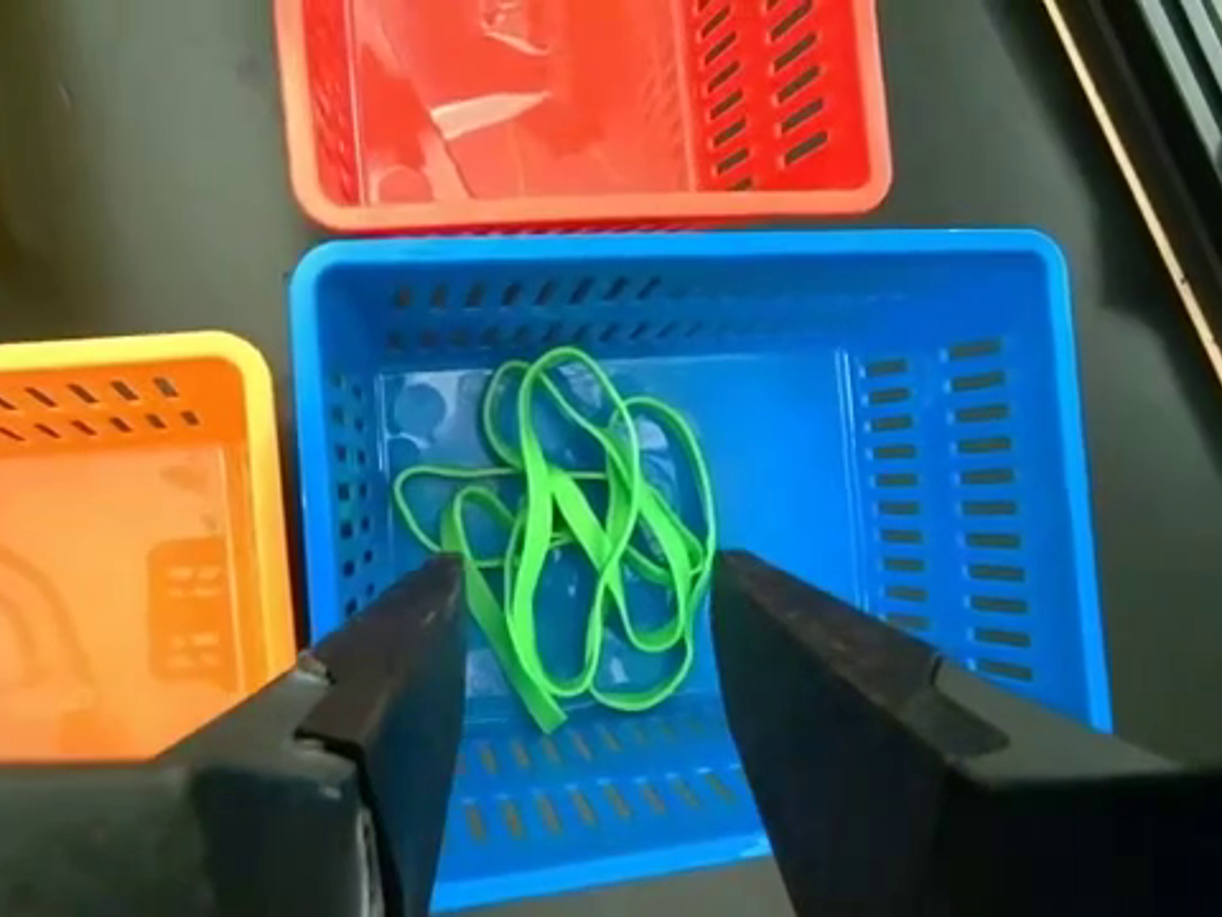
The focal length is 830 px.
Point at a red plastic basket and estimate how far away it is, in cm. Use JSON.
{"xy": [492, 113], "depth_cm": 20.2}
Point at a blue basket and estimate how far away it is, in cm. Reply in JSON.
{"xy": [854, 355], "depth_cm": 21.5}
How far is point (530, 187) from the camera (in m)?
0.203
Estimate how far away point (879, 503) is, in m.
0.213
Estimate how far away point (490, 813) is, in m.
0.161
